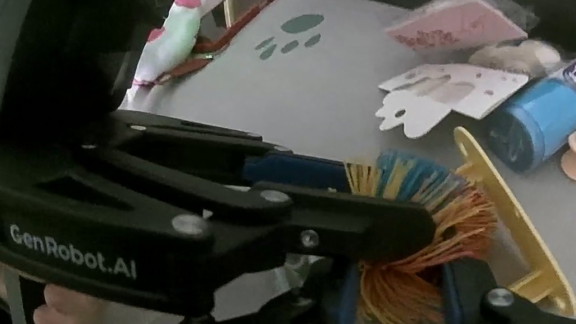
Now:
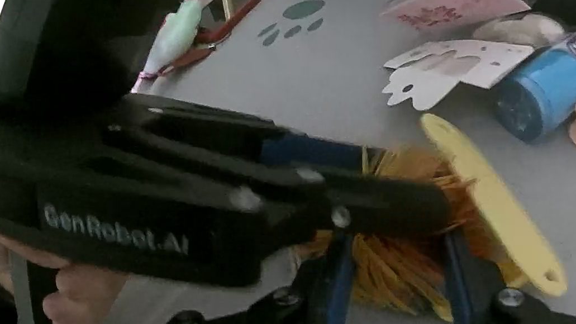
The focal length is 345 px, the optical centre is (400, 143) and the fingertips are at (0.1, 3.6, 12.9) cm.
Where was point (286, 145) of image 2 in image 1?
[267, 164]
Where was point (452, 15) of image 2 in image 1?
[449, 39]
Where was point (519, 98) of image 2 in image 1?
[511, 129]
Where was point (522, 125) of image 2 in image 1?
[513, 155]
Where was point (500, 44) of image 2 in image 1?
[495, 72]
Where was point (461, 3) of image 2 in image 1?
[457, 28]
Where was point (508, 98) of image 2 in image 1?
[500, 128]
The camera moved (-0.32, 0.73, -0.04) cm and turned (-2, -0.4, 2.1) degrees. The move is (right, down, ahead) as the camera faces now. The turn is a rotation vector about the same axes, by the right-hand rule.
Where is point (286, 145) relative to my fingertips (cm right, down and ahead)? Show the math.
Match in image 1: (267, 164)
Lens distortion: too large to triangulate
Depth by eye ≈ 13.4 cm
Right of the camera ≈ -4.6 cm
Down from the camera ≈ 0.1 cm
Offset = (right, down, depth) − fingertips = (-4.6, 0.1, 13.4) − (0.1, 3.6, 12.9) = (-4.7, -3.5, 0.5) cm
Between the fingers? no
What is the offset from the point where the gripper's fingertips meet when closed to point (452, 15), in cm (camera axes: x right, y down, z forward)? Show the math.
Match in image 1: (449, 39)
Lens distortion: small
Corrected for the turn = (449, 39) rotated by (2, 0.4, -2.1) degrees = (448, 24)
Parallax in y = 24 − 15 = 9 px, too small to triangulate
Depth by eye ≈ 19.9 cm
Right of the camera ≈ 3.2 cm
Down from the camera ≈ -7.9 cm
Offset = (right, down, depth) − fingertips = (3.2, -7.9, 19.9) − (0.1, 3.6, 12.9) = (3.1, -11.5, 7.0) cm
Between the fingers? no
